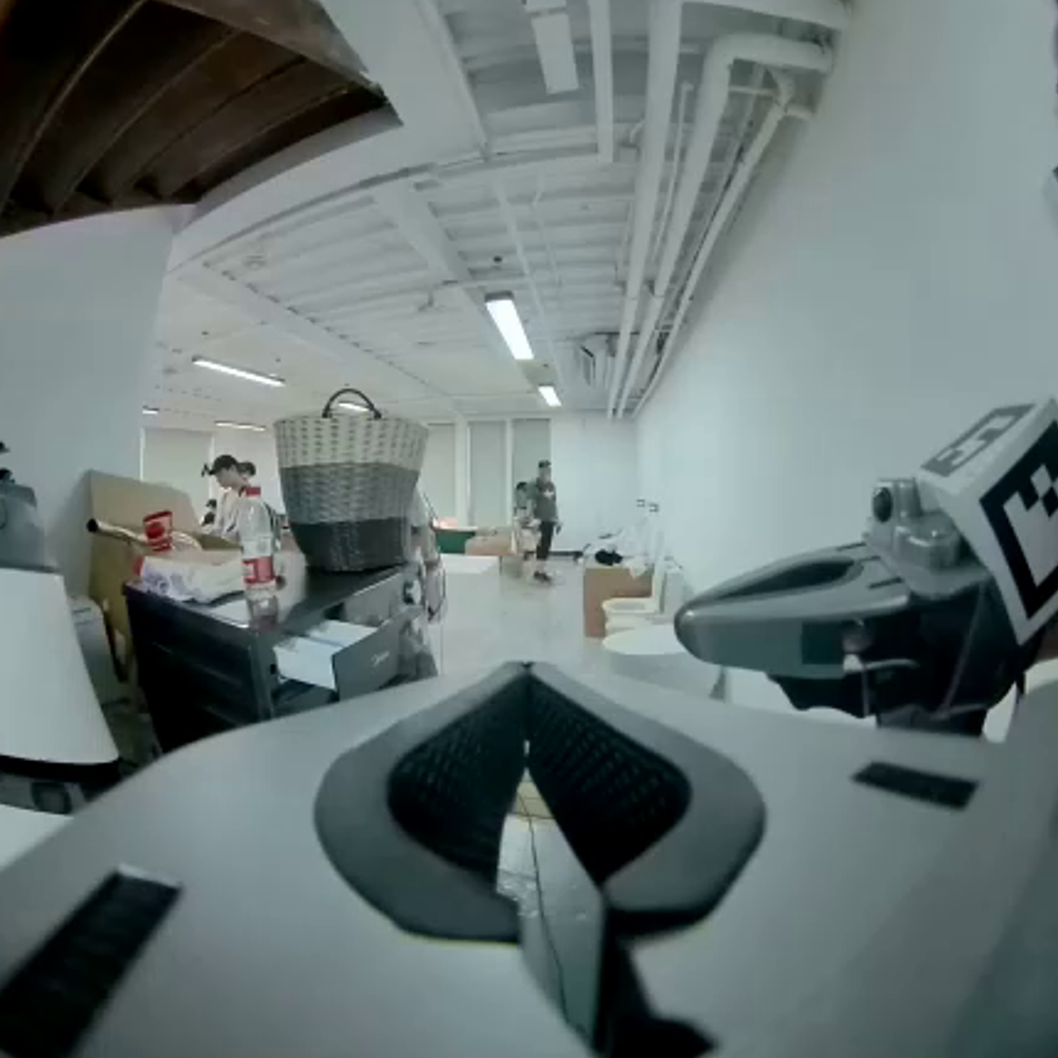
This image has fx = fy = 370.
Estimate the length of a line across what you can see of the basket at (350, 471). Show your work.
True size ≈ 36.6 cm
Edges: (281, 481), (417, 481)
Size in pixels = 417 - 281 = 136 px
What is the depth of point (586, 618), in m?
3.004
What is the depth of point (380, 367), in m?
4.205
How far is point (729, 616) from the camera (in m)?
0.141
